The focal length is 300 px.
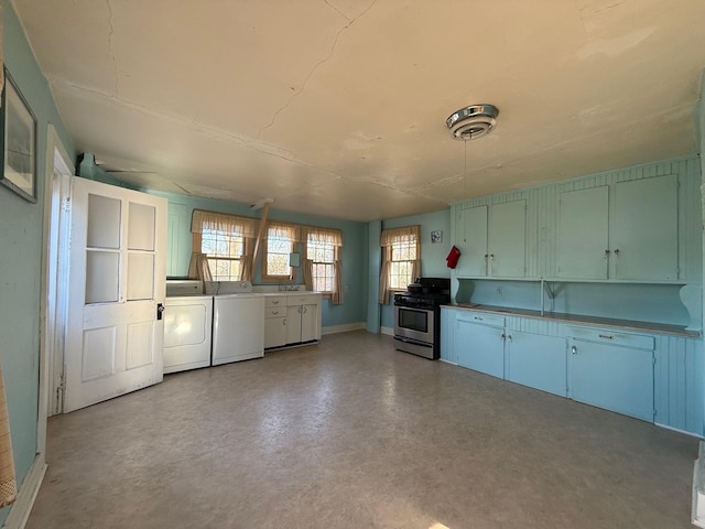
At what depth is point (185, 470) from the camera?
1995mm

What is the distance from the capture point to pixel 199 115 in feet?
7.32

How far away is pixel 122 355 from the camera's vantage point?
309 cm

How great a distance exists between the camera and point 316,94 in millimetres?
1948

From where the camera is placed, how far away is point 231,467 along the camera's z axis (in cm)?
203

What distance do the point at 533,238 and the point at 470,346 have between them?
1.66 metres

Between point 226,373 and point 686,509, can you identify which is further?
point 226,373

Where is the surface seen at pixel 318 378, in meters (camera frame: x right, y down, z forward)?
(-0.42, 1.42, 3.73)

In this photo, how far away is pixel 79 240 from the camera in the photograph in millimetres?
2805

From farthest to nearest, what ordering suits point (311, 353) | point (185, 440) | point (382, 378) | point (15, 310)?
1. point (311, 353)
2. point (382, 378)
3. point (185, 440)
4. point (15, 310)

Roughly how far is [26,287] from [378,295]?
17.7 feet

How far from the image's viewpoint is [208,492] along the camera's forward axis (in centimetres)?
180

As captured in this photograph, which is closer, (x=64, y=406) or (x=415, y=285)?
(x=64, y=406)

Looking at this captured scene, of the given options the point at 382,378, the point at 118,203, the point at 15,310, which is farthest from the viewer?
the point at 382,378

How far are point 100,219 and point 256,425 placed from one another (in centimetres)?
254

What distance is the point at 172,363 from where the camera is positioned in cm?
379

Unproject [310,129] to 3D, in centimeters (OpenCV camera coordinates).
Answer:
(-34, -110, 243)

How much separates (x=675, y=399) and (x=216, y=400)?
427 centimetres

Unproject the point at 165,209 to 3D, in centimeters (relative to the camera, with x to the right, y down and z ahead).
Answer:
(-218, -64, 349)

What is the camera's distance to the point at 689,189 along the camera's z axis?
2787 millimetres

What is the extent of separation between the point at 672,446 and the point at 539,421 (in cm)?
90

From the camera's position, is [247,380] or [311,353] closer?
[247,380]

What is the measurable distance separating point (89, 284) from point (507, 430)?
4089 mm
